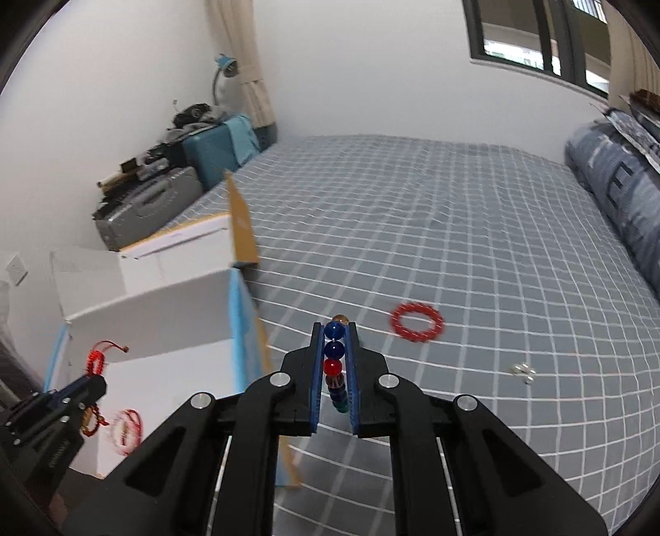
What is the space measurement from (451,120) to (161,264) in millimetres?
1116

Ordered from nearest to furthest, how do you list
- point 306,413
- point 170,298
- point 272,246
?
point 306,413 → point 170,298 → point 272,246

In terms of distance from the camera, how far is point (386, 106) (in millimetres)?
918

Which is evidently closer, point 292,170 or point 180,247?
point 180,247

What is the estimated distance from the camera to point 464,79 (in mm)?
707

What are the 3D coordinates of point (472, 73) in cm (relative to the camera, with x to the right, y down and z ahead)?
(53.7, -77.3, 67.5)

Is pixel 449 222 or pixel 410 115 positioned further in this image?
pixel 410 115

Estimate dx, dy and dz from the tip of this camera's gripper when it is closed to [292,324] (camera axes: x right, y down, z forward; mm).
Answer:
(-64, 44, 224)

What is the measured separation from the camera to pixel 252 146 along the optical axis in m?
1.087

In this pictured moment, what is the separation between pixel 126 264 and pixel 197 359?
337 mm

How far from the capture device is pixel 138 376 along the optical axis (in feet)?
0.926

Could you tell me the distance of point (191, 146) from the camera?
0.834m

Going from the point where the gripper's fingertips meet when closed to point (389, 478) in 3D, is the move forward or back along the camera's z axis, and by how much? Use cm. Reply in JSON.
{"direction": "forward", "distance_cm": 5.4}

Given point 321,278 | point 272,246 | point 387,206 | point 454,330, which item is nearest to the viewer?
point 454,330

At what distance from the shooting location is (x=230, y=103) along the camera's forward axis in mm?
1061

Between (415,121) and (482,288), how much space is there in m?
0.859

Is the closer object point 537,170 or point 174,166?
point 537,170

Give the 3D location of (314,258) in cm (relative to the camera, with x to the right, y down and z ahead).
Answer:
(-4.3, -1.9, 48.4)

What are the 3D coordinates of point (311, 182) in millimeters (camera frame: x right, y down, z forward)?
(-82, -281, 800)

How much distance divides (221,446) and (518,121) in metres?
1.209

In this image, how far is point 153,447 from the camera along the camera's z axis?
0.038 metres

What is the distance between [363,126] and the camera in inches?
40.04

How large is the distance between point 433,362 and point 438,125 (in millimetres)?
984

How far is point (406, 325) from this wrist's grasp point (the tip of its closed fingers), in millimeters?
232

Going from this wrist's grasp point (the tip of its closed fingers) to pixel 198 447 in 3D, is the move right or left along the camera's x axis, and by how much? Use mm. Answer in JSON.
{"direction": "left", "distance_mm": 35}

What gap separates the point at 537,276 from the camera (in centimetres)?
37.4

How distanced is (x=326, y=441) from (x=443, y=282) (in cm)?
30.1
